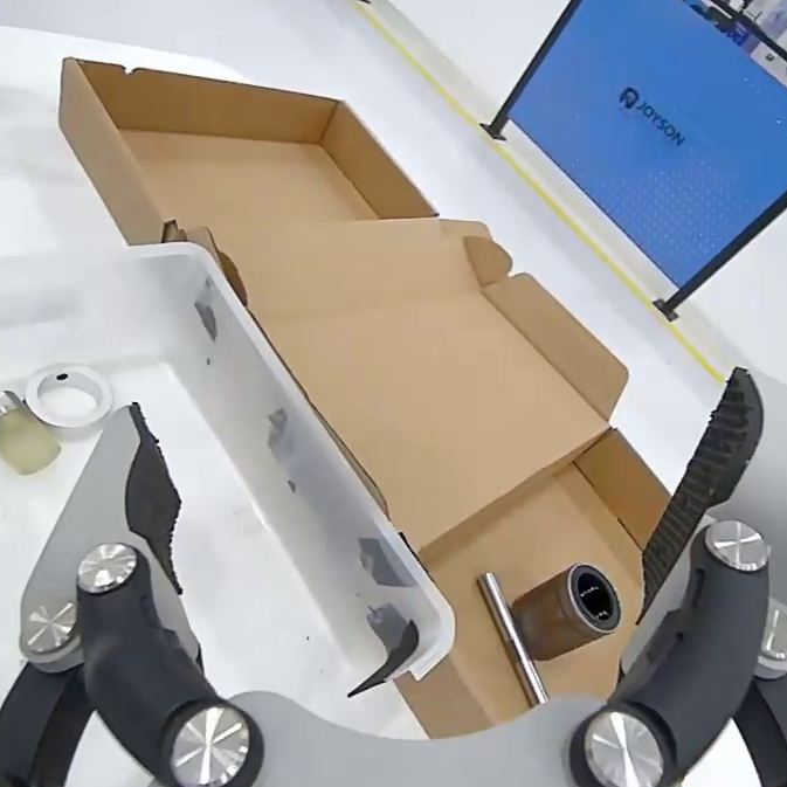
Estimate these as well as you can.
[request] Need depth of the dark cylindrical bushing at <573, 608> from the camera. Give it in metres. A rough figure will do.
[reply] Approx. 0.38 m
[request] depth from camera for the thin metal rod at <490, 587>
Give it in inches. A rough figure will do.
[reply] Approx. 17 in
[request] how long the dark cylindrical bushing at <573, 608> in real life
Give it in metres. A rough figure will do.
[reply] Approx. 0.08 m
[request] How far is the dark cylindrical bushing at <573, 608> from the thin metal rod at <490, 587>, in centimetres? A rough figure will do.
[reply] Approx. 7 cm
